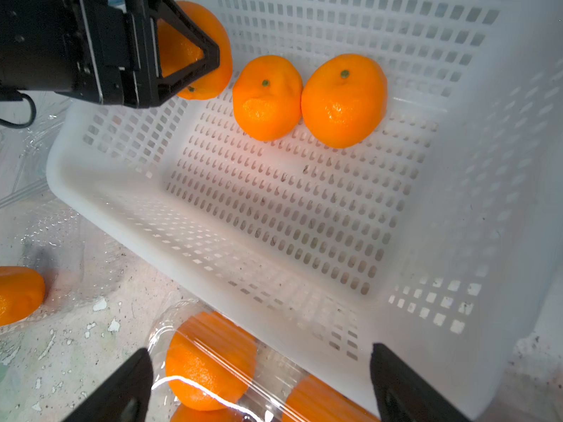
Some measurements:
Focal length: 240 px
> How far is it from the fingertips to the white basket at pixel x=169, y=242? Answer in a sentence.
The Euclidean distance from the gripper fingertips to the white basket at pixel x=169, y=242 is 12.2 cm.
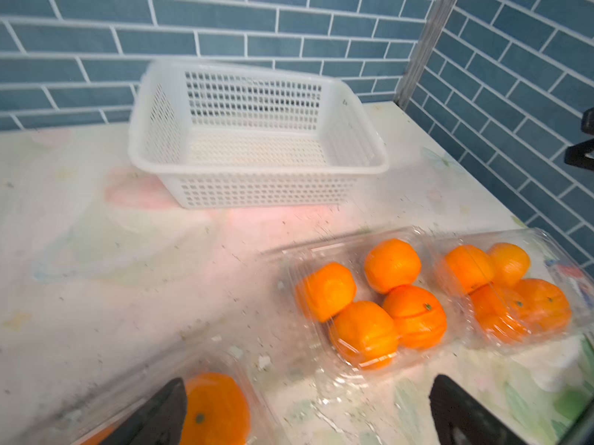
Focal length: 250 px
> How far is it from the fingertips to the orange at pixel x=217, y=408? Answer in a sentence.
The Euclidean distance from the gripper fingertips to the orange at pixel x=217, y=408 is 15.5 cm.
